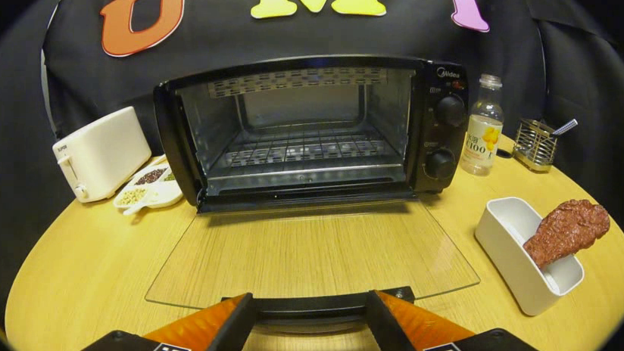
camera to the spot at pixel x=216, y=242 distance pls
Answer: About 0.248 m
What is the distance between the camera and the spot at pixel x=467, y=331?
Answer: About 0.071 m
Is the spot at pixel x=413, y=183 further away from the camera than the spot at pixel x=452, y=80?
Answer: Yep
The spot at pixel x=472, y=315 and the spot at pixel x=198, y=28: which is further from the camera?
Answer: The spot at pixel x=198, y=28
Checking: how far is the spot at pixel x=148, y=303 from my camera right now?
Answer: About 0.165 m
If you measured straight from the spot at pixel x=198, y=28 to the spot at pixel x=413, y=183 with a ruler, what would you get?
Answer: About 0.603 m
